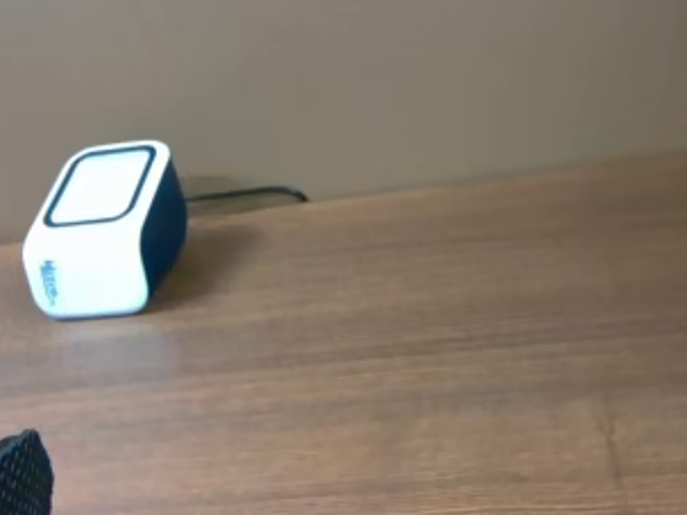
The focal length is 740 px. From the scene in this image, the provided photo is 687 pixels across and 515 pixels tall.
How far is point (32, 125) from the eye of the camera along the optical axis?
0.642 metres

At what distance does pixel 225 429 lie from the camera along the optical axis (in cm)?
40.5

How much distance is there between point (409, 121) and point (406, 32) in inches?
2.92

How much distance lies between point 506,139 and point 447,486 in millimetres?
348

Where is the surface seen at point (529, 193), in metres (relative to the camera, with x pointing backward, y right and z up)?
(-0.583, 0.151, 0.052)

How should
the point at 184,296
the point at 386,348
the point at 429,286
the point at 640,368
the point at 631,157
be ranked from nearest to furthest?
the point at 640,368 < the point at 386,348 < the point at 429,286 < the point at 184,296 < the point at 631,157

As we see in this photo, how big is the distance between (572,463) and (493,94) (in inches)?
13.46

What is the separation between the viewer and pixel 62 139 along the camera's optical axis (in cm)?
64.6

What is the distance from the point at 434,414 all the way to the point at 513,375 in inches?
1.93

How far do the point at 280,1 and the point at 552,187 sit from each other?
0.863ft

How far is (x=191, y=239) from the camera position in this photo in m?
0.629

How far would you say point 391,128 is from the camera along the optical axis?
612 millimetres

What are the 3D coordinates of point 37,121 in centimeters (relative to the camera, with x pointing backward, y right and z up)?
(-63.9, -25.8, 11.7)

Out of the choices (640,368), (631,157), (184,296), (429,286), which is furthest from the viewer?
(631,157)

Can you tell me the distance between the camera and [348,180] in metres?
0.641

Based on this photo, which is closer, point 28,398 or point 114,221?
point 28,398

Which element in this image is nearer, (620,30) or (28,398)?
(28,398)

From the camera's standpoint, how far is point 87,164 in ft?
1.900

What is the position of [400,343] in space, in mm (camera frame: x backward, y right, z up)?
(-441, 35, -50)

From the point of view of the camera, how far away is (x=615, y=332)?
41.0 centimetres

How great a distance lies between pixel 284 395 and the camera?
42.0cm

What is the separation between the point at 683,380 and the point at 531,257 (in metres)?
0.153

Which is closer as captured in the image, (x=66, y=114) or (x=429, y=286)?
(x=429, y=286)
